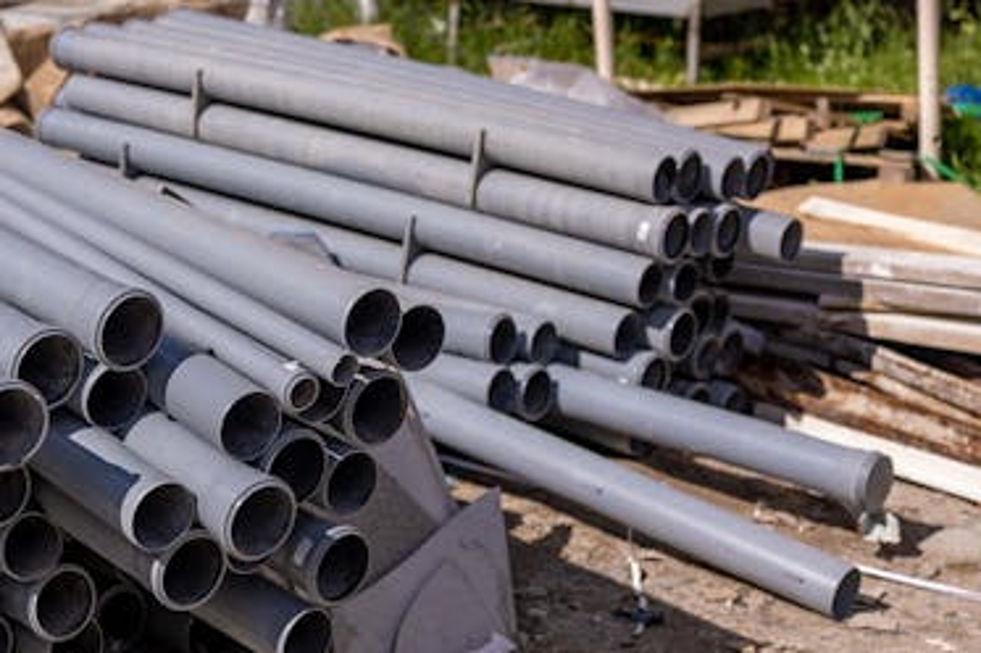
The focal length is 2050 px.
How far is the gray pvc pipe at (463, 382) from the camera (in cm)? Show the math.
Opposite edges: (421, 370), (514, 406)
Actual size ≈ 40.1 cm
Size in the image = √((514 - 421)² + (406 - 370)²) = 100 px
Depth = focal length · actual size / size in the image = 2050 · 40.1 / 100 = 822.0 cm
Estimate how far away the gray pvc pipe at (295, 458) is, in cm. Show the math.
Opposite edges: (270, 444), (320, 486)
Actual size ≈ 19.5 cm
Size in the image = √((320 - 270)² + (486 - 444)²) = 65 px
Depth = focal length · actual size / size in the image = 2050 · 19.5 / 65 = 615.0 cm
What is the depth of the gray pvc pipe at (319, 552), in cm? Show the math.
Opposite edges: (290, 536), (364, 583)
Actual size ≈ 26.5 cm
Size in the image = √((364 - 290)² + (583 - 536)²) = 88 px
Depth = focal length · actual size / size in the image = 2050 · 26.5 / 88 = 617.3 cm
